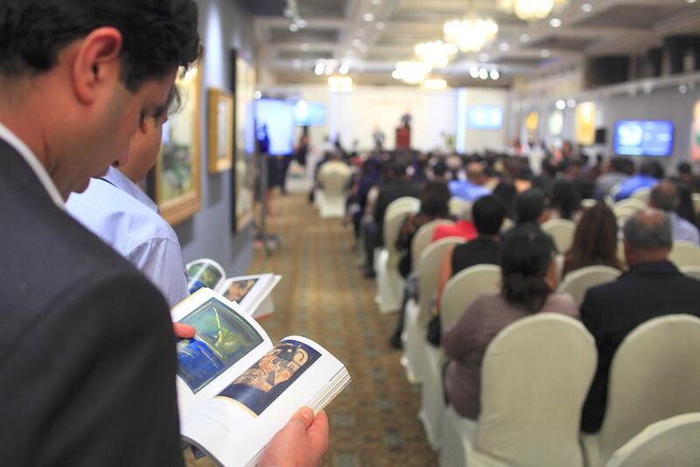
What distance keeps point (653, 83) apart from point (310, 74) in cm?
1322

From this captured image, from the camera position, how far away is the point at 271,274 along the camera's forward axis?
1774mm

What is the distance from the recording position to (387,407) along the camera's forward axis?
412cm

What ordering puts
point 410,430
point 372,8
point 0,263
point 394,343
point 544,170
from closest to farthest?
1. point 0,263
2. point 410,430
3. point 394,343
4. point 544,170
5. point 372,8

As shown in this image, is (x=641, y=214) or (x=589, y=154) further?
(x=589, y=154)

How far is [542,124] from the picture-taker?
2222cm

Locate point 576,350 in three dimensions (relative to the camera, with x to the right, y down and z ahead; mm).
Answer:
(776, 399, 2352)

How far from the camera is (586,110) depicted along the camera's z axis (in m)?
18.8

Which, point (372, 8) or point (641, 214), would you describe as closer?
point (641, 214)

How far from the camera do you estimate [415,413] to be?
13.3 feet

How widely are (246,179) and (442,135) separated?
53.6 ft

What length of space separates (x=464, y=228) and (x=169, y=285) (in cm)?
315

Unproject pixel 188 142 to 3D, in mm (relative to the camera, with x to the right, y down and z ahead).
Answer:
(-1069, -603, 4539)

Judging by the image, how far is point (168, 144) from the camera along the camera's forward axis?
4008 mm

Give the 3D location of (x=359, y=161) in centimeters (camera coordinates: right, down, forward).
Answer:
(18, -141, 1346)

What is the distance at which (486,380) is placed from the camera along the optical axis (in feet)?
8.00

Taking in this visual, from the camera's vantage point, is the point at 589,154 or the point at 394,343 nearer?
the point at 394,343

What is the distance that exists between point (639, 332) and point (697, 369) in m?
0.24

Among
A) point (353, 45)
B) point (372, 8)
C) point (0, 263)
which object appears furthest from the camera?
point (353, 45)

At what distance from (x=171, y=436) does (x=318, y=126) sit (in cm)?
2209

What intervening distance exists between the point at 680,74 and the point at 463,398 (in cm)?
1416

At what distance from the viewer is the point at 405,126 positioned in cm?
1847

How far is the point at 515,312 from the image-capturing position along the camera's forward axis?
8.54 feet
